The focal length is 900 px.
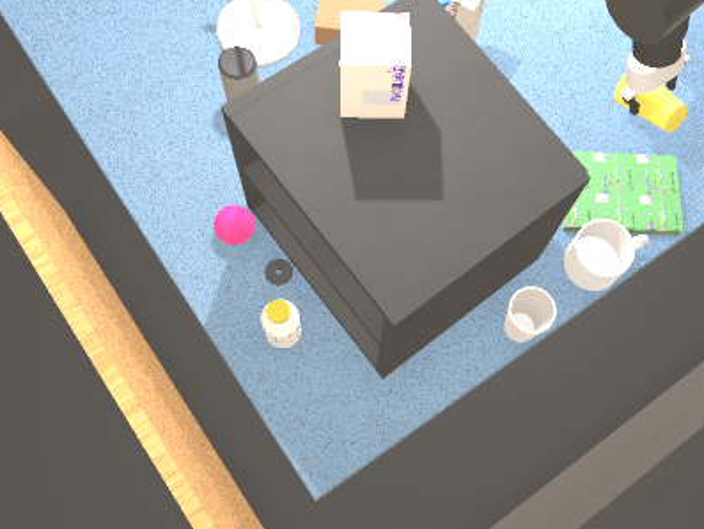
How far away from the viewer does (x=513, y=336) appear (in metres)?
1.277

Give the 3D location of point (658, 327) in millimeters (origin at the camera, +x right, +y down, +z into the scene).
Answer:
(734, 153, 2089)

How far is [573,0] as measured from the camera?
58.45 inches

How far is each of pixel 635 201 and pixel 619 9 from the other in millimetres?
313

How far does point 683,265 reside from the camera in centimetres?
213.7

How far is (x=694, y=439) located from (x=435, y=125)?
501 millimetres

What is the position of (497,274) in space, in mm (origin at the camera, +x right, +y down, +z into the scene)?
(193, 13, 1186)

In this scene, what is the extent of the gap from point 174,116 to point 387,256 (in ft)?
1.786

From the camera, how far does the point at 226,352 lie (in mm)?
1298

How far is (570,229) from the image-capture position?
4.423 feet

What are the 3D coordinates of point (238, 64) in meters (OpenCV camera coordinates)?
(-0.157, -0.280, 1.286)

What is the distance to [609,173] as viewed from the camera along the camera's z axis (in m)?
1.363

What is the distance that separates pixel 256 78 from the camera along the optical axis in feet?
4.303

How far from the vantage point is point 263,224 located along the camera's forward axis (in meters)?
1.350

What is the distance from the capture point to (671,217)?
1.341m
